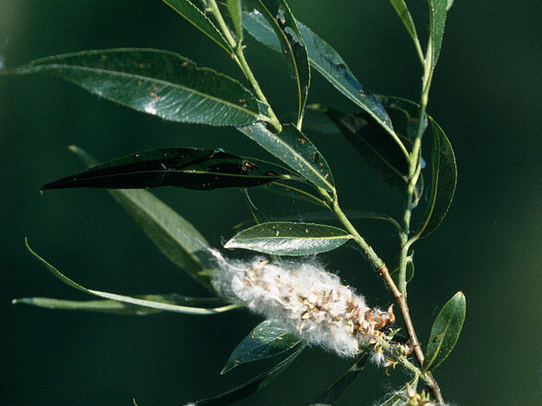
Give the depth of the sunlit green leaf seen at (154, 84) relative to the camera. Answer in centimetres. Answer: It's about 19.9 centimetres away.
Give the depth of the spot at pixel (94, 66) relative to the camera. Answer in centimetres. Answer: It's about 19.0 centimetres away.
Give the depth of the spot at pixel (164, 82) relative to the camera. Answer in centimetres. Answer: It's about 20.0 centimetres away.
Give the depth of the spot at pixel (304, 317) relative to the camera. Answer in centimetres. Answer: It's about 21.7 centimetres away.
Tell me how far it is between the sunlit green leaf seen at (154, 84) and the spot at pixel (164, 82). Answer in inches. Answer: Roughly 0.1 inches in a straight line.
